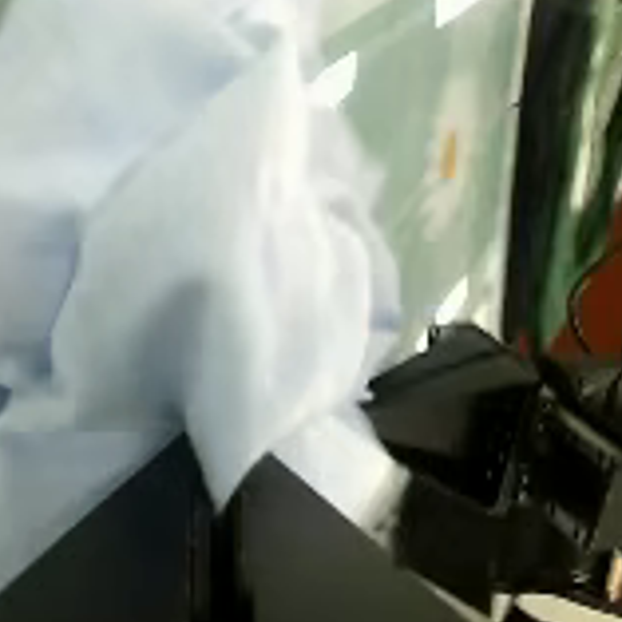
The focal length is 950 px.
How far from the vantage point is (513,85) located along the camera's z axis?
0.835 meters

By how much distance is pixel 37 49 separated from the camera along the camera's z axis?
247 millimetres

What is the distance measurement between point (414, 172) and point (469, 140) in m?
0.137

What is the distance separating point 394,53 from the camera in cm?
54.0

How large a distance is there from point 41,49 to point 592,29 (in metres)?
0.768

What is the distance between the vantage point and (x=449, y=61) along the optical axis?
644mm

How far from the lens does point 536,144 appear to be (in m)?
0.986

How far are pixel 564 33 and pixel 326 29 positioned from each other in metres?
0.541

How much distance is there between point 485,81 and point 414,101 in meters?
0.177

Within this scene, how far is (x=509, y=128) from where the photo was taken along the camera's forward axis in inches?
33.90

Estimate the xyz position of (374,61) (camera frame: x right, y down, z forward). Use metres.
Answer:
(0.034, -0.133, 0.513)

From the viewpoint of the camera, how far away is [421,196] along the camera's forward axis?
653 mm

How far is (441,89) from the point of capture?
2.105 feet

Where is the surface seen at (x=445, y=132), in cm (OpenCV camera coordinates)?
(9.3, -12.4, 67.2)

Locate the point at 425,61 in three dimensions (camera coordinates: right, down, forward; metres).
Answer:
(0.071, -0.154, 0.596)

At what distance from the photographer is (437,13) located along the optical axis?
0.595 meters
